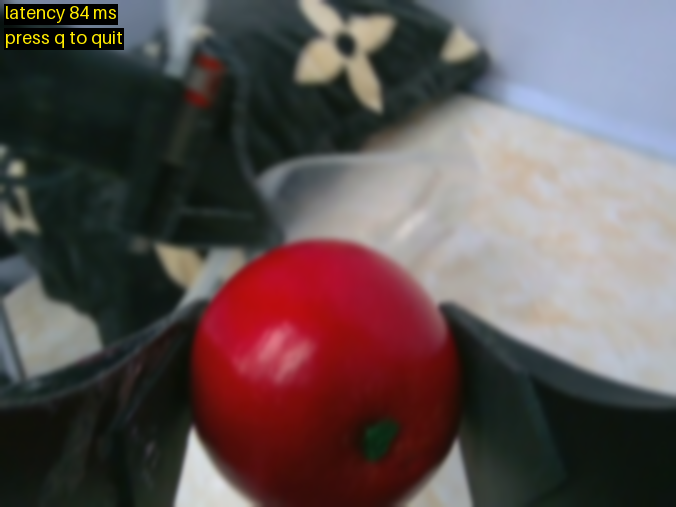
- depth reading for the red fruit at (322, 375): 8.8 cm
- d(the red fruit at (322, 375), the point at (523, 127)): 56.6 cm
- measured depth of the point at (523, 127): 55.3 cm
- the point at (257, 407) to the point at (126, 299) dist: 36.8 cm
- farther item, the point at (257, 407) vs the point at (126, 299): the point at (126, 299)
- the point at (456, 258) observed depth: 45.7 cm
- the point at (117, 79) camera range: 16.7 cm
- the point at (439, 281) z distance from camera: 44.4 cm
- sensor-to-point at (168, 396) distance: 10.8 cm
